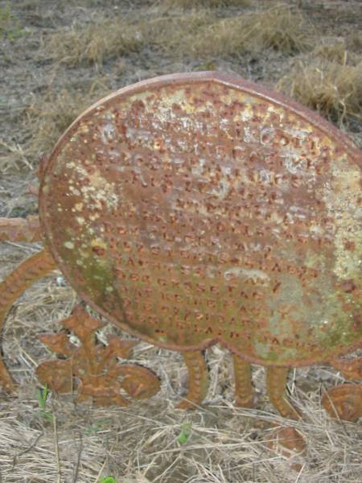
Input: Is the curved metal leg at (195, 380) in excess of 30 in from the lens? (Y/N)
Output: Y
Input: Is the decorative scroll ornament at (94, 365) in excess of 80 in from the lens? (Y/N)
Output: N
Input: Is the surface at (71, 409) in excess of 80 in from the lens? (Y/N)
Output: N
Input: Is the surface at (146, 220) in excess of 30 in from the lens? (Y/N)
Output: Y
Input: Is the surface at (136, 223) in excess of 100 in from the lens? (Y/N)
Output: N
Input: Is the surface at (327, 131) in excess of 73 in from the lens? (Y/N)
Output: N
